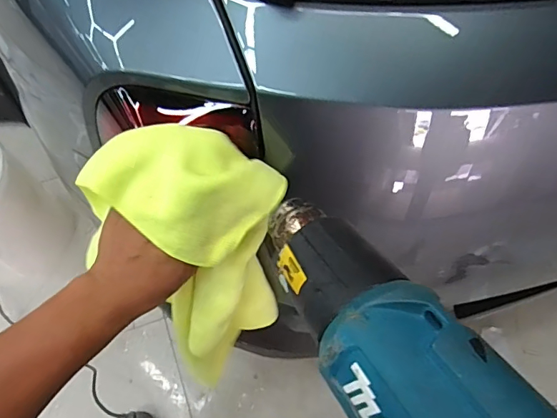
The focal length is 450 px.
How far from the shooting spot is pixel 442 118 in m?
0.51

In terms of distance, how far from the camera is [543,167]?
2.320 ft

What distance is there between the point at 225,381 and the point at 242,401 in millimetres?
69

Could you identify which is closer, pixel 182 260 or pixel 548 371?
pixel 182 260

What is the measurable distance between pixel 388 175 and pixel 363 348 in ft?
1.28

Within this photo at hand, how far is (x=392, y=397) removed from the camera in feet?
0.63

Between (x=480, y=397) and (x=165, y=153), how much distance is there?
10.15 inches

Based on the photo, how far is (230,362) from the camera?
1.27m

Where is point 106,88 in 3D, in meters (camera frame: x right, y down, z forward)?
(-0.147, -0.103, 0.373)

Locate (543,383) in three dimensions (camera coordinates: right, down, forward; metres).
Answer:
(0.747, 0.494, 1.335)

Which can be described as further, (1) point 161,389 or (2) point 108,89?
(1) point 161,389

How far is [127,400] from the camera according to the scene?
3.860ft

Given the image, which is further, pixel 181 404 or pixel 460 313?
pixel 181 404

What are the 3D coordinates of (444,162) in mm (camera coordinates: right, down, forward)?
(199, -56, 559)

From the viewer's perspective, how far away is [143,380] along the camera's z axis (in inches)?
48.07

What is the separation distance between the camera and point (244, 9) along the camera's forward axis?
55.6 cm

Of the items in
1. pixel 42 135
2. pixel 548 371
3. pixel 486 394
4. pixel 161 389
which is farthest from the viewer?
pixel 548 371

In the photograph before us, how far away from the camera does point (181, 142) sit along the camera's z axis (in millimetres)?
338

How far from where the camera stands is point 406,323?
0.21 metres

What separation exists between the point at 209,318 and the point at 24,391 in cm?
19.7

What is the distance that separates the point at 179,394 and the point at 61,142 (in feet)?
2.70

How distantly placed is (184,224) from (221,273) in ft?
0.34

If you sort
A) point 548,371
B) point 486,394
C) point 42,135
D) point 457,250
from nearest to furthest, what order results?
point 486,394
point 42,135
point 457,250
point 548,371
